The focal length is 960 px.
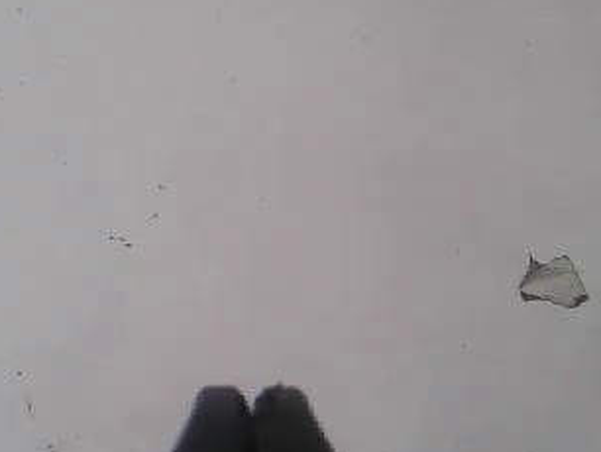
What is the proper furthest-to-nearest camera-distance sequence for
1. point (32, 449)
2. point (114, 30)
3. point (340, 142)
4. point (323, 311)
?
point (114, 30), point (340, 142), point (323, 311), point (32, 449)

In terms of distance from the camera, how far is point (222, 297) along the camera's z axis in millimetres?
304

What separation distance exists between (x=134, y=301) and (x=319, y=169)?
8.6 cm

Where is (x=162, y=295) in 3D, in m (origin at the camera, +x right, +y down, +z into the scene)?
(-0.044, 0.022, 0.304)

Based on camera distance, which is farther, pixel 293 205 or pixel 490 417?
pixel 293 205

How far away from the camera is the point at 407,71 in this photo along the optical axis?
15.31 inches

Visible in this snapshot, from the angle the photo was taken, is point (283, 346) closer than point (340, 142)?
Yes

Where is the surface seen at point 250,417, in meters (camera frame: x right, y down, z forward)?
(-0.006, 0.021, 0.107)

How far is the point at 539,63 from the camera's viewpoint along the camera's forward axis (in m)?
0.392

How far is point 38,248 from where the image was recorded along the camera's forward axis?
318mm

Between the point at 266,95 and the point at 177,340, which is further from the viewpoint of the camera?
the point at 266,95

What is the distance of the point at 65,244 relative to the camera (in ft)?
1.048

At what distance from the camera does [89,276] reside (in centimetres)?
30.9

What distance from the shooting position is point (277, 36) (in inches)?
15.99

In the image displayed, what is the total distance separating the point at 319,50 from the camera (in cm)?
39.9

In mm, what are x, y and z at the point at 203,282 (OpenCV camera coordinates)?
(-31, 18, 308)

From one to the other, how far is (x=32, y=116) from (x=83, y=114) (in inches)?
0.78

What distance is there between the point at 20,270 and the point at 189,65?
12.2 cm

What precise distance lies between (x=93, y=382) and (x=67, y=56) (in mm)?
168

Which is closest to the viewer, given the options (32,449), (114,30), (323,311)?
(32,449)

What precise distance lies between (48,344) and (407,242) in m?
0.120

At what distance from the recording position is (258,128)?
36.3 cm

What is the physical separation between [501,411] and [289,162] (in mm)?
121
